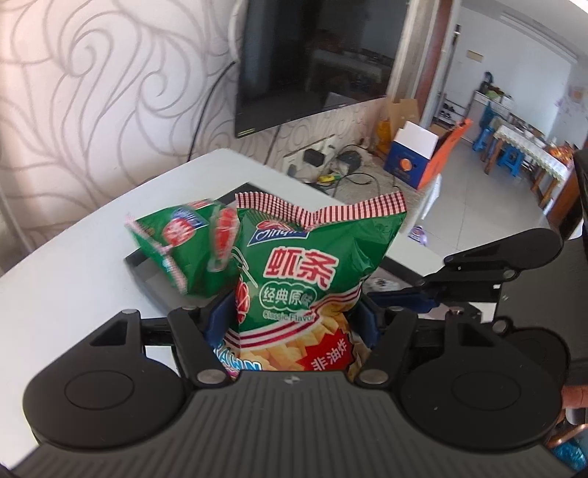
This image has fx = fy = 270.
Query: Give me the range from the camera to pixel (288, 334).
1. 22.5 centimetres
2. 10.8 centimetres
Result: 2.
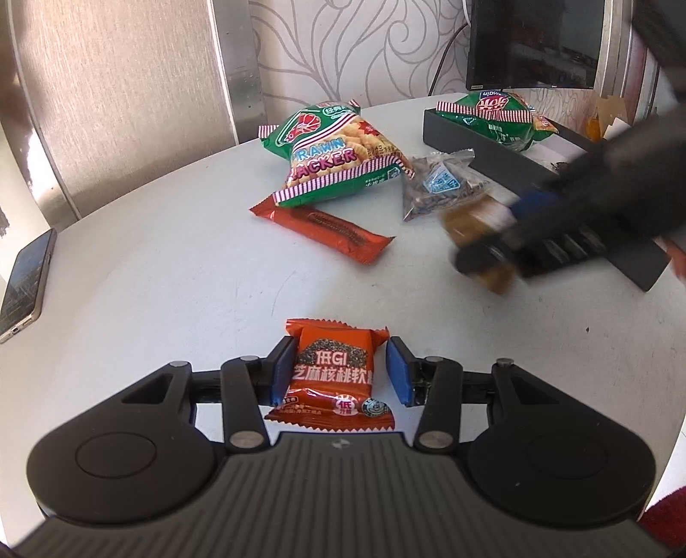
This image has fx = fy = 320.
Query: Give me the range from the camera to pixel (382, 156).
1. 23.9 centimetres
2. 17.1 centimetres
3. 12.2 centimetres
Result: 1.
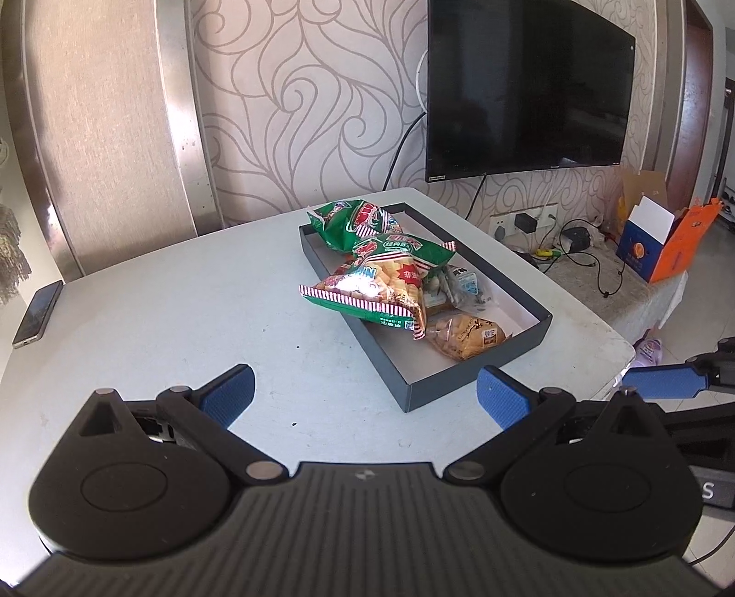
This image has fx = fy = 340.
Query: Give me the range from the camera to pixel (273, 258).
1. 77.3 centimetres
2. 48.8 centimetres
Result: 2.
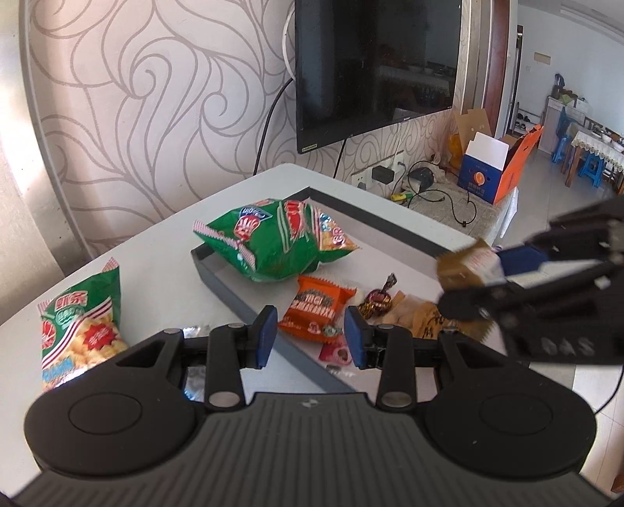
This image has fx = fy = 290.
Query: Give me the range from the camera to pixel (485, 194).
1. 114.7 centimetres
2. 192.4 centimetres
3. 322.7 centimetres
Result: 1.
